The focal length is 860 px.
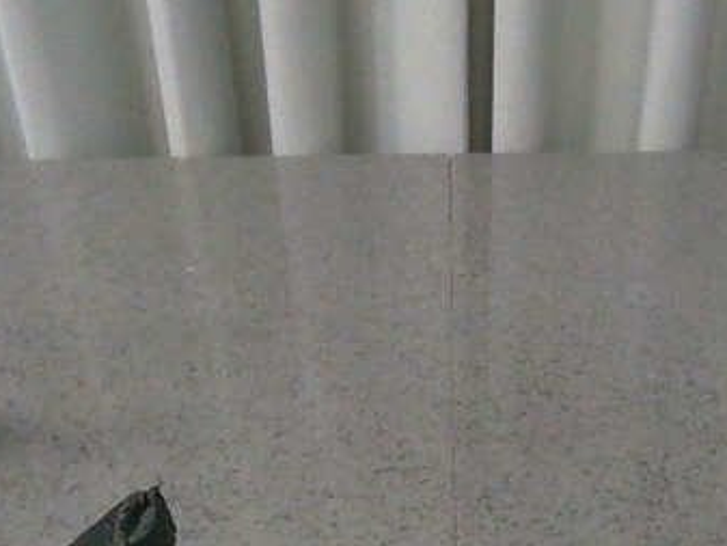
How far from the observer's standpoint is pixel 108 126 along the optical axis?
711 millimetres

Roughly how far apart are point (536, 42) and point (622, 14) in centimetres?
6.9

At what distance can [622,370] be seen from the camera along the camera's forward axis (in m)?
0.397

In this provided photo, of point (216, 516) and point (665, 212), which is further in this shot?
point (665, 212)

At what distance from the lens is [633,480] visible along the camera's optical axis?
0.330 metres

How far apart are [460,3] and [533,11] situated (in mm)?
54

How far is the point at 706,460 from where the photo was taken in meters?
0.337

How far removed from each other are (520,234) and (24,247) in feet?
1.012

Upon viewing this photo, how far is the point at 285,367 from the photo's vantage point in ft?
1.355

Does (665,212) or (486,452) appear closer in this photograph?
(486,452)

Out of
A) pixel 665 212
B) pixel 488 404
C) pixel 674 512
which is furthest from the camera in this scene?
pixel 665 212

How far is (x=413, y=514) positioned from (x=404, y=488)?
1.5cm

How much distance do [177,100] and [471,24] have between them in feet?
0.758

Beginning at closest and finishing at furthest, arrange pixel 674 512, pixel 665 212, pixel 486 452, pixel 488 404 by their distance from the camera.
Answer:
pixel 674 512 → pixel 486 452 → pixel 488 404 → pixel 665 212

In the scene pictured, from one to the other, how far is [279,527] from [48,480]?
0.328 ft

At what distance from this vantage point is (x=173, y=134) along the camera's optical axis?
0.692 metres

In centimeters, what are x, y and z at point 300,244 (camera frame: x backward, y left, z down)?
(-53.3, 3.7, -1.7)

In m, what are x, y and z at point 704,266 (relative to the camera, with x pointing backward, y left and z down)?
(-0.488, -0.198, -0.004)

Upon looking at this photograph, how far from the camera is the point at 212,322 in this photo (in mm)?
454

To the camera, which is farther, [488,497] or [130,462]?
[130,462]

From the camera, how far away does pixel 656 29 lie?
0.635 metres

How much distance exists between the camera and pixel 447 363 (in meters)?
0.410

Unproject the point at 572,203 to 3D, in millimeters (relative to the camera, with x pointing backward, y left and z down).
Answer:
(-575, -142, -46)
